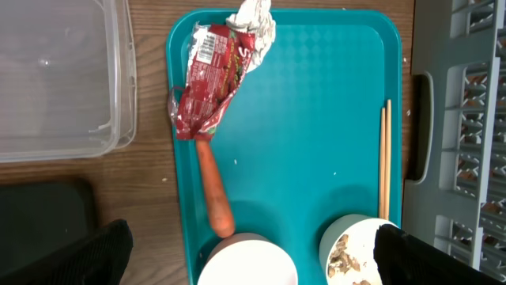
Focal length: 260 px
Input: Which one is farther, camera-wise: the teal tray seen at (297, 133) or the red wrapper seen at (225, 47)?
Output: teal tray
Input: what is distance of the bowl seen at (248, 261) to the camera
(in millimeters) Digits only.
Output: 301
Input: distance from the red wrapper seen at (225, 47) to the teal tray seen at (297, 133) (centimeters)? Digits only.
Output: 14.2
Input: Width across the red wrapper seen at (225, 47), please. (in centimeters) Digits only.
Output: 5.9
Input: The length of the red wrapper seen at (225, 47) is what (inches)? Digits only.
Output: 5.0
